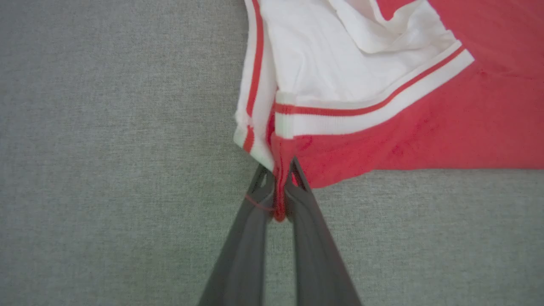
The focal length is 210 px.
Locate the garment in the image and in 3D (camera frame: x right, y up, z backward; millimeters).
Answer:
(382,140), at (71, 4, -130)

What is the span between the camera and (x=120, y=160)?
127mm

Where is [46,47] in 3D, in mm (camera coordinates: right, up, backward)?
(-166, 74, -146)

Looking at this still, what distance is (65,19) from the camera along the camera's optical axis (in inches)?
5.93

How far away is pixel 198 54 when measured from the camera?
0.459ft

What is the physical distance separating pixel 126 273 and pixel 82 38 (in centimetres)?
16.3

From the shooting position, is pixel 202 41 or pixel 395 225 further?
pixel 202 41

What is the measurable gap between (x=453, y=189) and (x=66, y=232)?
0.239 m

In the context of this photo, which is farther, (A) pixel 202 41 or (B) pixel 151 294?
(A) pixel 202 41

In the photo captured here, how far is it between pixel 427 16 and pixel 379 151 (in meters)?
0.102

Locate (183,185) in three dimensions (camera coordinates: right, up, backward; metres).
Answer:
(-0.051, -0.024, -0.124)

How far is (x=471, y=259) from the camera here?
0.390ft

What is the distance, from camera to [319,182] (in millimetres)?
126

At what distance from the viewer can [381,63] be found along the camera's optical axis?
0.139 m

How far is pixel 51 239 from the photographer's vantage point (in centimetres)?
11.9

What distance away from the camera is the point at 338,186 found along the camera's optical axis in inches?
4.97

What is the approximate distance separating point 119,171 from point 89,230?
0.038m
